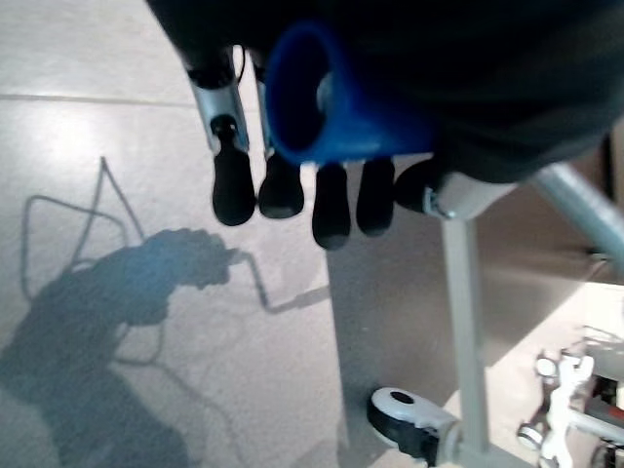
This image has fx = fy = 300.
camera range to pixel <526, 362>: 37.6 inches
pixel <231, 248> / pixel <210, 197> distance: 3.0 inches
pixel <312, 450> z distance from camera: 20.4 inches
